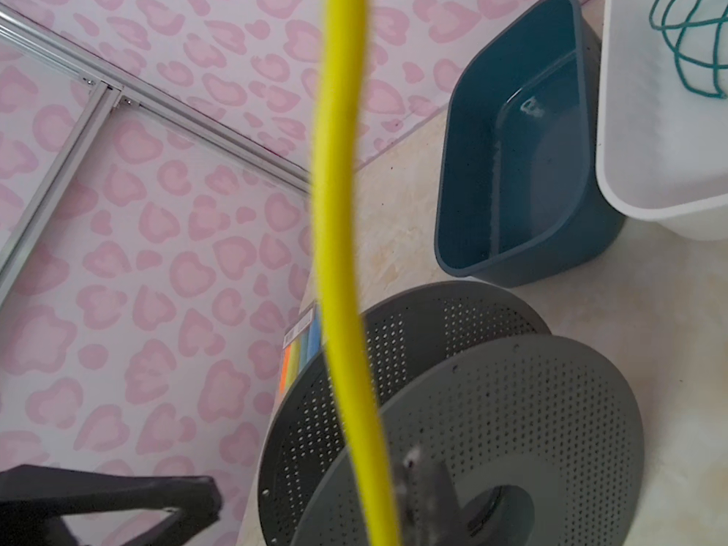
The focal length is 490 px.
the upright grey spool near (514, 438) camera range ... 23 centimeters
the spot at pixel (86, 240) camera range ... 79 centimeters
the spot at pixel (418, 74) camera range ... 66 centimeters
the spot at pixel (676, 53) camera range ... 34 centimeters
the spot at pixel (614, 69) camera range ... 32 centimeters
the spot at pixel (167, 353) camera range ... 82 centimeters
